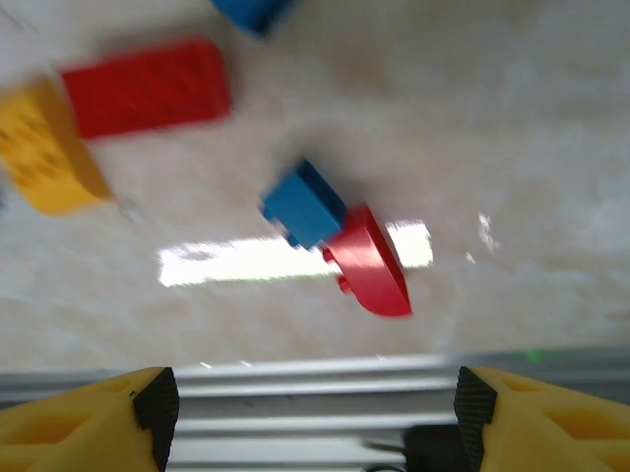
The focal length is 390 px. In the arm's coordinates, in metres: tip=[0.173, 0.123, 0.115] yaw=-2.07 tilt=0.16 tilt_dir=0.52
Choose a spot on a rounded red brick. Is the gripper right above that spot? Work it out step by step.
Rounded red brick: at (373, 264)
Where the gripper would land: (341, 258)
Error right in the image ~ 0.014 m
Error up in the image ~ -0.003 m
Image right, in the arm's axes = (cos(yaw), sin(yaw)) = (cos(-2.07), sin(-2.07)) = (-0.479, -0.878)
Image up, in the arm's axes = (-sin(yaw), cos(yaw)) = (0.878, -0.479)
Move = error right * image right + error up * image up = 0.014 * (-0.479, -0.878) + (-0.003) * (0.878, -0.479) = (-0.009, -0.011) m
New position = tip + move = (0.173, 0.123) + (-0.009, -0.011) = (0.164, 0.112) m
Distance to move = sqrt((-0.009)**2 + (-0.011)**2) = 0.014 m
Lined up (within 0.02 m)? 0.014 < 0.02, so yes
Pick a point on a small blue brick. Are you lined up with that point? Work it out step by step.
Small blue brick: at (303, 206)
Where the gripper would land: (341, 258)
Error right in the image ~ -0.016 m
Error up in the image ~ 0.022 m
Image right, in the arm's axes = (cos(yaw), sin(yaw)) = (cos(-2.07), sin(-2.07)) = (-0.479, -0.878)
Image up, in the arm's axes = (-sin(yaw), cos(yaw)) = (0.878, -0.479)
Move = error right * image right + error up * image up = -0.016 * (-0.479, -0.878) + 0.022 * (0.878, -0.479) = (0.027, 0.004) m
New position = tip + move = (0.173, 0.123) + (0.027, 0.004) = (0.200, 0.127) m
Distance to move = sqrt(0.027**2 + 0.004**2) = 0.027 m
Lined up (within 0.02 m)? 0.027 >= 0.02, so no
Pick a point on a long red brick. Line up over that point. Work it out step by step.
Long red brick: at (149, 88)
Where the gripper would land: (341, 258)
Error right in the image ~ -0.080 m
Error up in the image ~ 0.068 m
Image right, in the arm's axes = (cos(yaw), sin(yaw)) = (cos(-2.07), sin(-2.07)) = (-0.479, -0.878)
Image up, in the arm's axes = (-sin(yaw), cos(yaw)) = (0.878, -0.479)
Move = error right * image right + error up * image up = -0.080 * (-0.479, -0.878) + 0.068 * (0.878, -0.479) = (0.098, 0.038) m
New position = tip + move = (0.173, 0.123) + (0.098, 0.038) = (0.271, 0.161) m
Distance to move = sqrt(0.098**2 + 0.038**2) = 0.105 m
Lined up to begin with (within 0.02 m)? 0.105 >= 0.02, so no
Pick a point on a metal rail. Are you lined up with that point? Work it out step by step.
Metal rail: at (315, 378)
Where the gripper would land: (341, 258)
Error right in the image ~ -0.015 m
Error up in the image ~ -0.093 m
Image right, in the arm's axes = (cos(yaw), sin(yaw)) = (cos(-2.07), sin(-2.07)) = (-0.479, -0.878)
Image up, in the arm's axes = (-sin(yaw), cos(yaw)) = (0.878, -0.479)
Move = error right * image right + error up * image up = -0.015 * (-0.479, -0.878) + (-0.093) * (0.878, -0.479) = (-0.074, 0.058) m
New position = tip + move = (0.173, 0.123) + (-0.074, 0.058) = (0.099, 0.181) m
Distance to move = sqrt((-0.074)**2 + 0.058**2) = 0.094 m
Lined up (within 0.02 m)? 0.094 >= 0.02, so no
